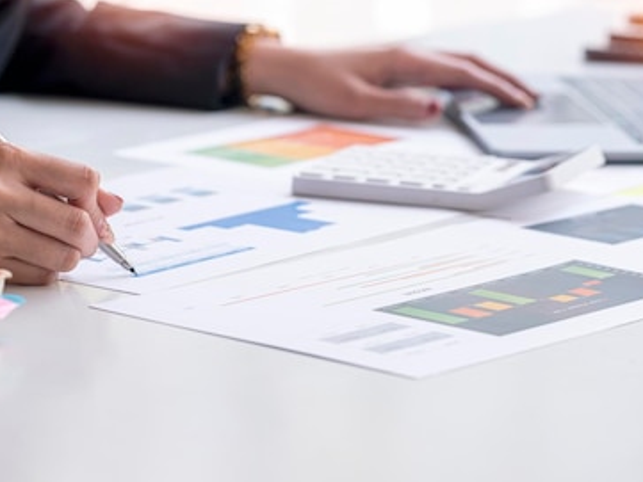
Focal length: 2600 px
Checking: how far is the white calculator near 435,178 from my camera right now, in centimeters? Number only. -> 136.1
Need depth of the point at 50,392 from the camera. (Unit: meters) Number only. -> 1.045
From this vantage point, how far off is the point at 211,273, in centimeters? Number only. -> 119.4
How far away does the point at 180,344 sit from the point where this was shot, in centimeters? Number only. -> 110.1
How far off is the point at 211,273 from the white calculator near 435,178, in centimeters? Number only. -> 20.5
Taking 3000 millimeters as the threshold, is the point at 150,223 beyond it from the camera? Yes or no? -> no
